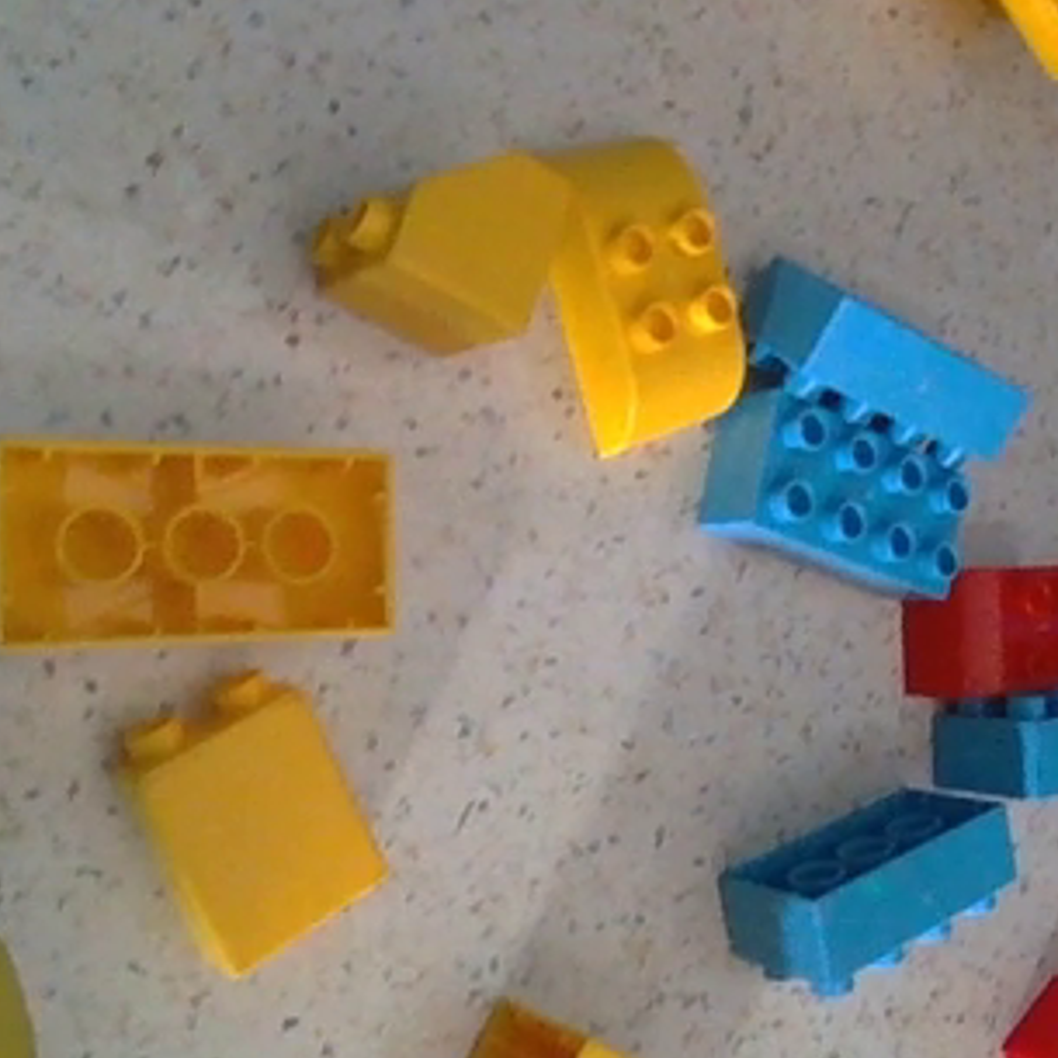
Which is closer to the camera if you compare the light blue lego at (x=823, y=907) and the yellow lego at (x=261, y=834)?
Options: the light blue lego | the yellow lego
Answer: the yellow lego
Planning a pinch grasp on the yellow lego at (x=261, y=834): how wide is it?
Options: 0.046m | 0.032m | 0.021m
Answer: 0.032m
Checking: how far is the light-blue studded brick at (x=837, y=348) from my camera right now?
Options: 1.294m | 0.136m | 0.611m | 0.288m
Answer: 0.288m
